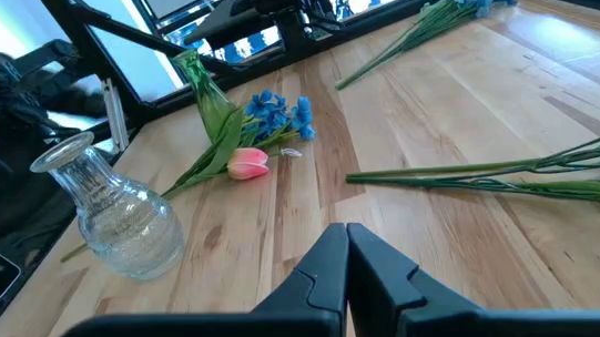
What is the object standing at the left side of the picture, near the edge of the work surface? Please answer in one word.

Vase

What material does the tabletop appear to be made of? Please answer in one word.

Wood

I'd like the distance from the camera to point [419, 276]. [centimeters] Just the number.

6.9

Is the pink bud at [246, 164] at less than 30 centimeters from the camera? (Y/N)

N

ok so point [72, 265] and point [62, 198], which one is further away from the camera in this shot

point [62, 198]

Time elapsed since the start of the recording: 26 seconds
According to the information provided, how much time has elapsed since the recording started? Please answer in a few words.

26 seconds

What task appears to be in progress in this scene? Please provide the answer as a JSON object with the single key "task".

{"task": "arranging flowers in a vase"}

